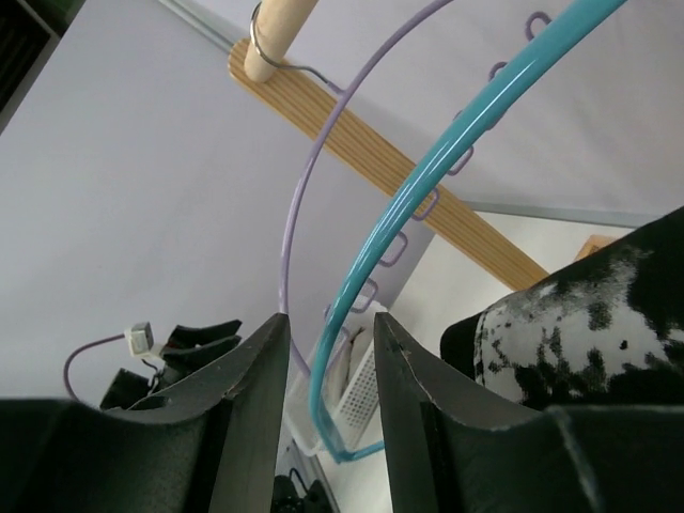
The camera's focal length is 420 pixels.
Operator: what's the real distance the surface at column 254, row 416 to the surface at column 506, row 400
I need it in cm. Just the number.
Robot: 5.0
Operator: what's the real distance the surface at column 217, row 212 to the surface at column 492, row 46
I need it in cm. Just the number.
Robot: 70.4
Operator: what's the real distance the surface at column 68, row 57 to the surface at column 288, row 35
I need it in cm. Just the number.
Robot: 82.5
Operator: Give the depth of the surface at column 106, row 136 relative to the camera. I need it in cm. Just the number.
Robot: 89.2
